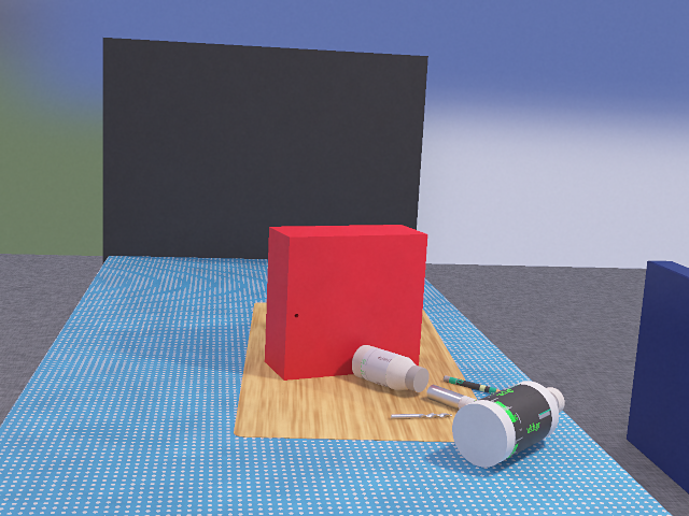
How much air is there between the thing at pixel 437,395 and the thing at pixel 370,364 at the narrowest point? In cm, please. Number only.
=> 1.2
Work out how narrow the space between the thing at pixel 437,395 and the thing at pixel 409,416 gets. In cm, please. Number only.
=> 1.8
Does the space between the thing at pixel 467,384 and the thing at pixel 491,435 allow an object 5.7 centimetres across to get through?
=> yes
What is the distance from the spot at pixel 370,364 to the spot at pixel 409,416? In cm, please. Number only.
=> 11.5
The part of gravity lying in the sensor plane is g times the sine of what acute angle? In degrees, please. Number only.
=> 79
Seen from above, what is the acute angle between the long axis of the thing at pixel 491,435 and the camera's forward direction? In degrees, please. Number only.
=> 41
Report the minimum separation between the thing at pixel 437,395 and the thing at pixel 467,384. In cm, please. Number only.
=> 5.7
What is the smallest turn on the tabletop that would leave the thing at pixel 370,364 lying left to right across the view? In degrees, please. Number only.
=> 43
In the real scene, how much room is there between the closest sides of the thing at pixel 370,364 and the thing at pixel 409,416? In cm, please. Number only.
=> 5.9
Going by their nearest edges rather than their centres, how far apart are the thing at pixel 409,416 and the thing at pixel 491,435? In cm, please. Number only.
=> 6.2
